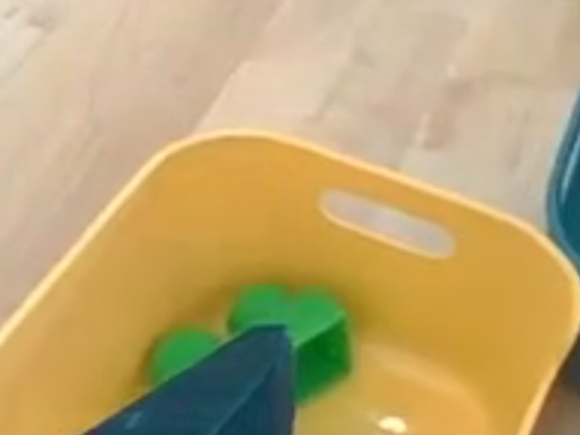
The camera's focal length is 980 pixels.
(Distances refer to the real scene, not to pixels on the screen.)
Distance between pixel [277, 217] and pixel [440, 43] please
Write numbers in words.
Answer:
Nineteen centimetres.
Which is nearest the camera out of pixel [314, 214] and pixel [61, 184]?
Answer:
Pixel [314, 214].
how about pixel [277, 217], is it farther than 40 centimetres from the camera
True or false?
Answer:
False.
